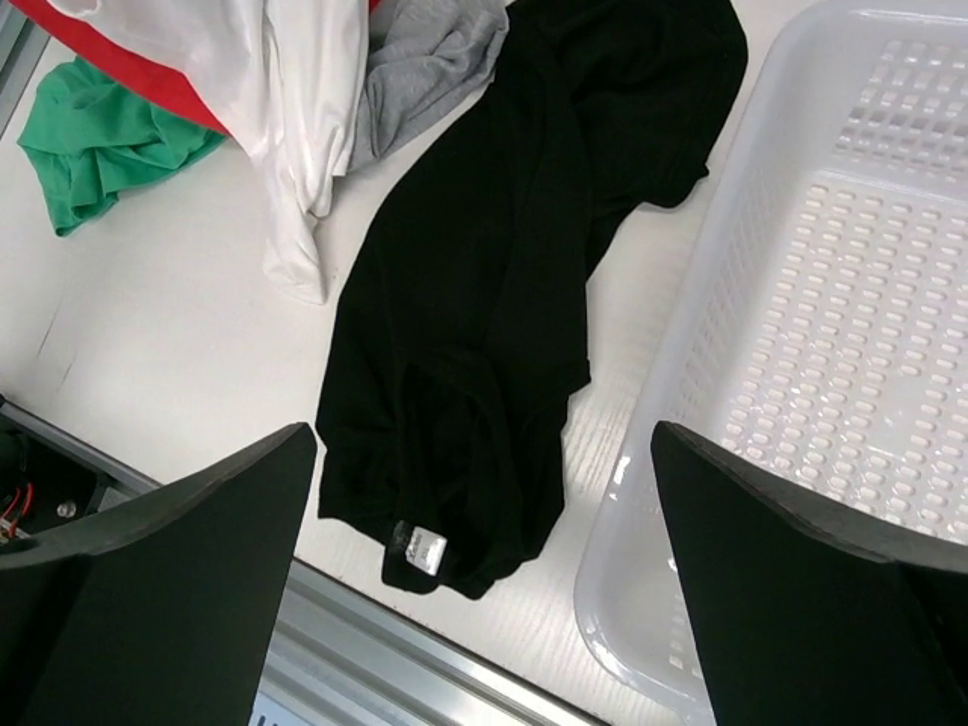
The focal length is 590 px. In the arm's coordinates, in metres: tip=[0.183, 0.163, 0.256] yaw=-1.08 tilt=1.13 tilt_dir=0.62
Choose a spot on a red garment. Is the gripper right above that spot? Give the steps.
Red garment: pixel (159, 83)
Spot straight below the gripper: (583, 480)
Offset right in the image ≈ -0.288 m
Offset up in the image ≈ 0.287 m
Image right, in the arm's axes = (cos(yaw), sin(yaw)) = (cos(-1.08), sin(-1.08)) = (0.471, -0.882)
Image up, in the arm's axes = (-sin(yaw), cos(yaw)) = (0.882, 0.471)
Move = offset right * image right + offset up * image up = -0.288 * (0.471, -0.882) + 0.287 * (0.882, 0.471) = (0.117, 0.389) m
Goal = tip + move = (0.183, 0.163) + (0.117, 0.389) = (0.300, 0.552) m
Length of the move = sqrt(0.117^2 + 0.389^2) = 0.406 m
Lined up (within 0.02 m)? 0.406 >= 0.02, so no
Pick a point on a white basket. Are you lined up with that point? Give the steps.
White basket: pixel (811, 354)
Spot straight below the gripper: (583, 480)
Offset right in the image ≈ 0.141 m
Offset up in the image ≈ 0.073 m
Image right, in the arm's axes = (cos(yaw), sin(yaw)) = (cos(-1.08), sin(-1.08)) = (0.471, -0.882)
Image up, in the arm's axes = (-sin(yaw), cos(yaw)) = (0.882, 0.471)
Move = offset right * image right + offset up * image up = 0.141 * (0.471, -0.882) + 0.073 * (0.882, 0.471) = (0.131, -0.090) m
Goal = tip + move = (0.183, 0.163) + (0.131, -0.090) = (0.314, 0.073) m
Length of the move = sqrt(0.131^2 + (-0.090)^2) = 0.159 m
Lined up (within 0.02 m)? 0.159 >= 0.02, so no
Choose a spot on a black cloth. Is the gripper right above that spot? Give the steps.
Black cloth: pixel (459, 356)
Spot straight below the gripper: (583, 480)
Offset right in the image ≈ -0.072 m
Offset up in the image ≈ 0.078 m
Image right, in the arm's axes = (cos(yaw), sin(yaw)) = (cos(-1.08), sin(-1.08)) = (0.471, -0.882)
Image up, in the arm's axes = (-sin(yaw), cos(yaw)) = (0.882, 0.471)
Move = offset right * image right + offset up * image up = -0.072 * (0.471, -0.882) + 0.078 * (0.882, 0.471) = (0.035, 0.100) m
Goal = tip + move = (0.183, 0.163) + (0.035, 0.100) = (0.218, 0.263) m
Length of the move = sqrt(0.035^2 + 0.100^2) = 0.106 m
Lined up (within 0.02 m)? 0.106 >= 0.02, so no
